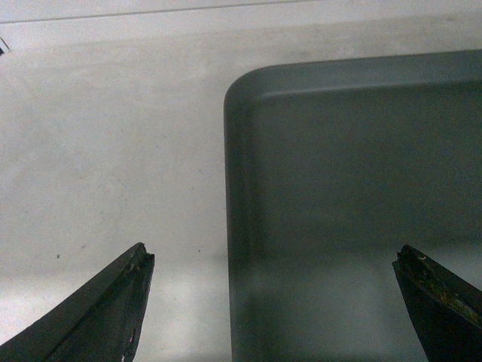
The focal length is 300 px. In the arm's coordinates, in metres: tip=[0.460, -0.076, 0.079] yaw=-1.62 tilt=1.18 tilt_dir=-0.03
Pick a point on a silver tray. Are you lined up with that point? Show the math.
Silver tray: pixel (354, 188)
Going straight down, the gripper lands at: (271, 281)
Offset right in the picture ≈ 0.044 m
Offset up in the picture ≈ 0.046 m
Picture right, in the arm's axes = (cos(yaw), sin(yaw)) = (cos(-1.62), sin(-1.62)) = (-0.049, -0.999)
Picture up, in the arm's axes = (-sin(yaw), cos(yaw)) = (0.999, -0.049)
Move = offset right * picture right + offset up * picture up = 0.044 * (-0.049, -0.999) + 0.046 * (0.999, -0.049) = (0.044, -0.046) m
New position = tip + move = (0.460, -0.076) + (0.044, -0.046) = (0.504, -0.122) m
Distance to move = sqrt(0.044^2 + (-0.046)^2) = 0.064 m
Lined up (within 0.02 m)? 0.064 >= 0.02, so no
